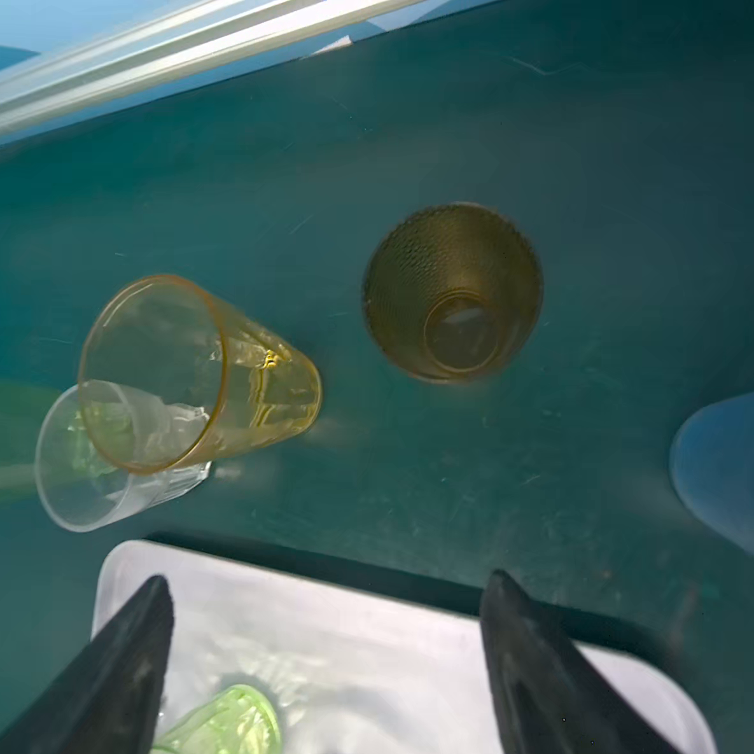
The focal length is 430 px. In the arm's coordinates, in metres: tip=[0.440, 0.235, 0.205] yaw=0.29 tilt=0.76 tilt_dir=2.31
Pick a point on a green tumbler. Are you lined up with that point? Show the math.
Green tumbler: pixel (224, 733)
Going straight down, the gripper lands at: (432, 513)
Gap right in the picture ≈ -0.115 m
Gap up in the picture ≈ -0.114 m
Picture right, in the arm's axes = (cos(yaw), sin(yaw)) = (cos(0.29), sin(0.29)) = (0.958, 0.286)
Picture up, in the arm's axes = (-sin(yaw), cos(yaw)) = (-0.286, 0.958)
Move = gap right × picture right + gap up × picture up = -0.115 × (0.958, 0.286) + (-0.114) × (-0.286, 0.958) = (-0.078, -0.142) m
New position = tip + move = (0.440, 0.235) + (-0.078, -0.142) = (0.362, 0.093) m
Length of the move = √((-0.078)² + (-0.142)²) = 0.162 m
Lined up (within 0.02 m)? 0.162 ≥ 0.02, so no
